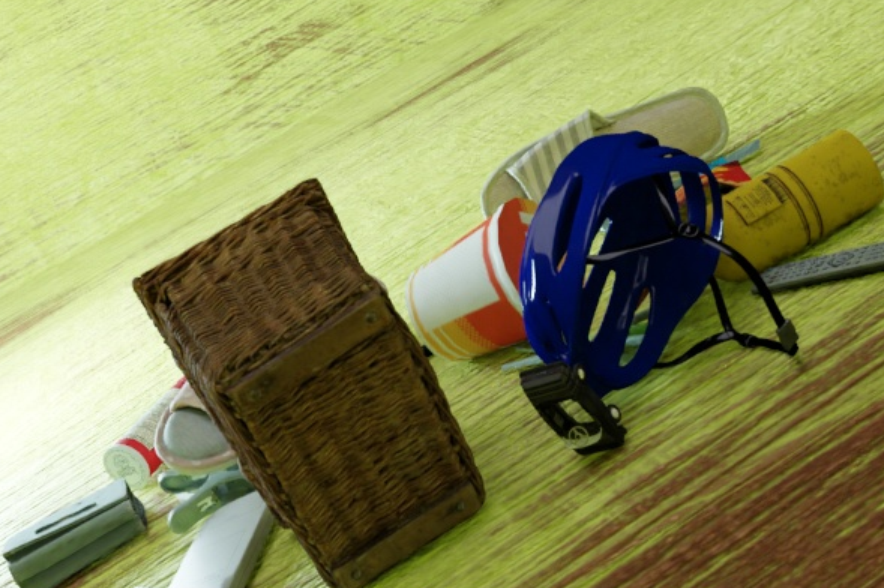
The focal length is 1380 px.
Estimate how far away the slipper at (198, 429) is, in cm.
124.8
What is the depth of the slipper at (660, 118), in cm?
141.5
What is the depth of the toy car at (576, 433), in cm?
94.4
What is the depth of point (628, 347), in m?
1.129
